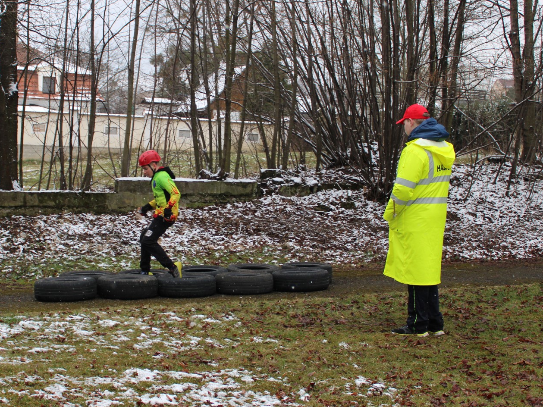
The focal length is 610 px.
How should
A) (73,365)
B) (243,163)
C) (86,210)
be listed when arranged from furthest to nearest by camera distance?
(243,163)
(86,210)
(73,365)

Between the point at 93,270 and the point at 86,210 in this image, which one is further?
the point at 86,210

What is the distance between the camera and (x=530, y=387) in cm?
472

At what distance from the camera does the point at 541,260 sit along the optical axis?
38.6 ft

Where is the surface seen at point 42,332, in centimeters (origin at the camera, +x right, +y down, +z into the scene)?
(-217, 123, 565)

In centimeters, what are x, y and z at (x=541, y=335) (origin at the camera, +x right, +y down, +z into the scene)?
(258, 128, 625)

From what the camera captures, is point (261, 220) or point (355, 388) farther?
point (261, 220)

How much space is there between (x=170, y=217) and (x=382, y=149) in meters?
7.41

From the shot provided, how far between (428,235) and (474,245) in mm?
6873

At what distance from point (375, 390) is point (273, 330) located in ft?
6.06

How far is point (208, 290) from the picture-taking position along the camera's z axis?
814 centimetres

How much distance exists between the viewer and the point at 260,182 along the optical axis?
1469 cm

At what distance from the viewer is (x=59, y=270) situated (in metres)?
9.48

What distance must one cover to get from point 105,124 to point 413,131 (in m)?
25.4

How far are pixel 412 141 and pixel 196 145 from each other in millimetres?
9664

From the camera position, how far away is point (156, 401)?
402 cm

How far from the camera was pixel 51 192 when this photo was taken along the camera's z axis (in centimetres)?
1177

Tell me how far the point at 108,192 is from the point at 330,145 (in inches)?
246

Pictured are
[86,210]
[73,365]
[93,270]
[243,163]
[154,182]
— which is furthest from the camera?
[243,163]

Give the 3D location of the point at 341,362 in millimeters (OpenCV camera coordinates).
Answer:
(572, 1313, 5160)

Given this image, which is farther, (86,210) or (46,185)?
(46,185)

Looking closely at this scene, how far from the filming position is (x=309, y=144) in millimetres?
17614

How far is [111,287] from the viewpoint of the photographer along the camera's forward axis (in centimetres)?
769
